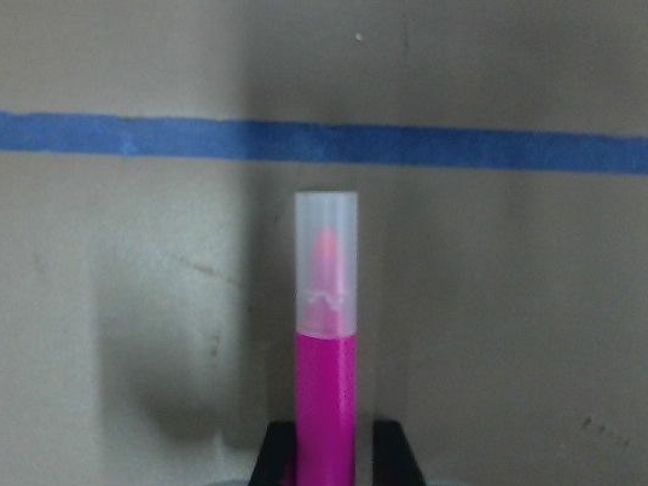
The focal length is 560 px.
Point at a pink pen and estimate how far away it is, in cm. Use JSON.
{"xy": [327, 214], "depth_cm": 14.1}
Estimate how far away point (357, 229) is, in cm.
14.7
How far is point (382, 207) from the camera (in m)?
0.147
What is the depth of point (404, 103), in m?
0.144
